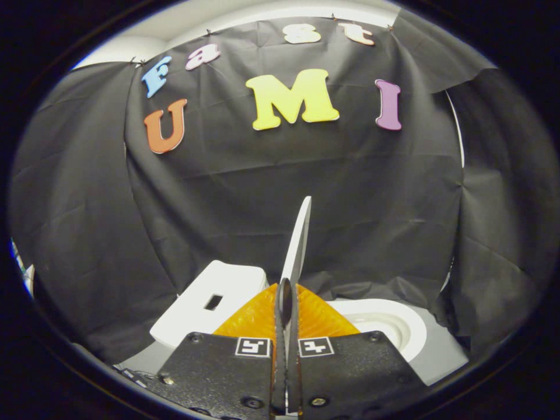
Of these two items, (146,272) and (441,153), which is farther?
(146,272)

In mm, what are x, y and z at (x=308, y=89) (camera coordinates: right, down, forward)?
(121, -635, 681)

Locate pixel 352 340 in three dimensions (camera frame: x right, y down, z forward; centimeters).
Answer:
(3.2, 6.8, 6.0)

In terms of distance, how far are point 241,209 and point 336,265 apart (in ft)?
2.201

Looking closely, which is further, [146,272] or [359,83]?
[146,272]

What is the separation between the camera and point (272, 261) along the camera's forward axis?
109.8cm

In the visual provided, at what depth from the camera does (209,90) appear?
0.746m

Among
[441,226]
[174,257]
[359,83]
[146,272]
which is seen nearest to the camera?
[359,83]

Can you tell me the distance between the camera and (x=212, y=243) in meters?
1.128

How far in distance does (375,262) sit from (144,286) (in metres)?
1.499

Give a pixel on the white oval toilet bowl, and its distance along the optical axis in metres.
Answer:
(392, 323), 0.387 metres

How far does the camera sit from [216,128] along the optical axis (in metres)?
0.839

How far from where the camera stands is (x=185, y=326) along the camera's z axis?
0.280 m

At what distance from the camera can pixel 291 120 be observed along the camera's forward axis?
762 mm

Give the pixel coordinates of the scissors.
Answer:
(299, 238)

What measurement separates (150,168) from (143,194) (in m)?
0.207

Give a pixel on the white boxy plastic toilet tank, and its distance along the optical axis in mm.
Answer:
(213,300), 399 mm

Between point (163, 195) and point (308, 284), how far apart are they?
1.108 meters

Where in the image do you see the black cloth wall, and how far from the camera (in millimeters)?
[237, 181], 941 millimeters

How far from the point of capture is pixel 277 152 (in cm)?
85.0

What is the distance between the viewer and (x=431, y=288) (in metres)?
0.763
